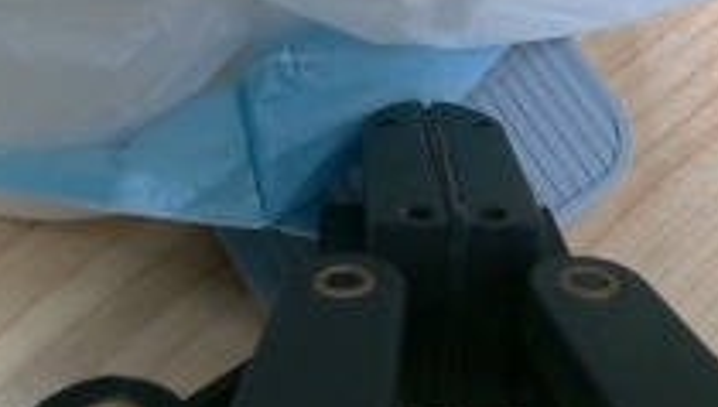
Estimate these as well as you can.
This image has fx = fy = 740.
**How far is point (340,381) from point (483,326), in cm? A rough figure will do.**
3

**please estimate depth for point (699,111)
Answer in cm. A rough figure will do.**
14

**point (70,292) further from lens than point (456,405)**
Yep.

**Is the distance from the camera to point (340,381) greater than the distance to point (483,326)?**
Nope.

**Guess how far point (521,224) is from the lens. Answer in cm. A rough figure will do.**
8

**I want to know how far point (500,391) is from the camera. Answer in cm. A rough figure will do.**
9

